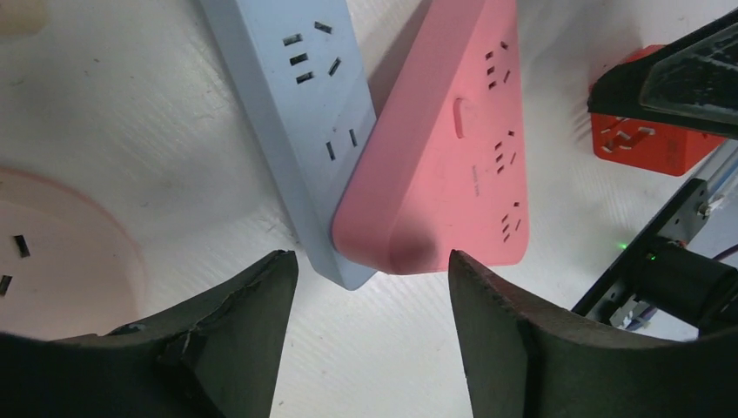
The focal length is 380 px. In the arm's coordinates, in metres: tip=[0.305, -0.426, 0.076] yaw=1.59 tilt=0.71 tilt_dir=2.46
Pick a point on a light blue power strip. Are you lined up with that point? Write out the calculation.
Light blue power strip: at (295, 112)
Going straight down, the gripper lands at: (370, 259)
Gap right in the picture ≈ -0.022 m
Gap up in the picture ≈ 0.056 m
Picture right, in the arm's axes = (cos(yaw), sin(yaw)) = (cos(1.59), sin(1.59)) = (-0.019, 1.000)
Picture up, in the arm's axes = (-sin(yaw), cos(yaw)) = (-1.000, -0.019)
Move = gap right × picture right + gap up × picture up = -0.022 × (-0.019, 1.000) + 0.056 × (-1.000, -0.019) = (-0.056, -0.023) m
New position = tip + move = (0.305, -0.426) + (-0.056, -0.023) = (0.249, -0.449) m
Distance to move = √((-0.056)² + (-0.023)²) = 0.061 m
Lined up (within 0.02 m)? 0.061 ≥ 0.02, so no
